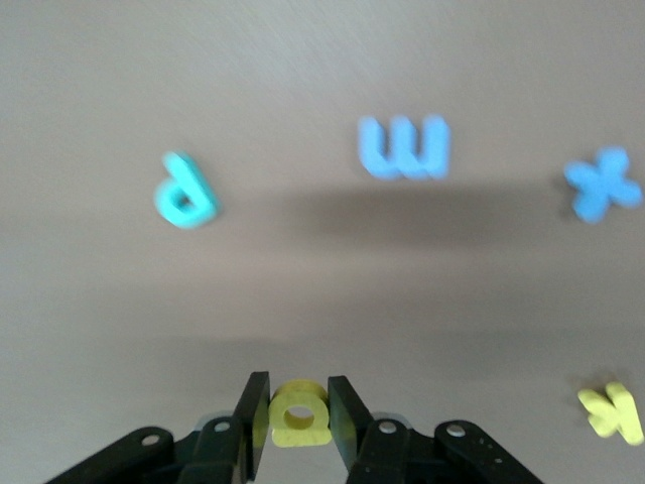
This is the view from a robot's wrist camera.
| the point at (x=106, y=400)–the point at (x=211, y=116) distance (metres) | 0.188 |
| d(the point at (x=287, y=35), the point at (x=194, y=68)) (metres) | 0.045 |
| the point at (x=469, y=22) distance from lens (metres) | 0.157 |
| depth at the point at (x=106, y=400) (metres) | 0.242 |
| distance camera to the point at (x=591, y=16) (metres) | 0.152 |
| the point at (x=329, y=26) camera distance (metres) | 0.163 |
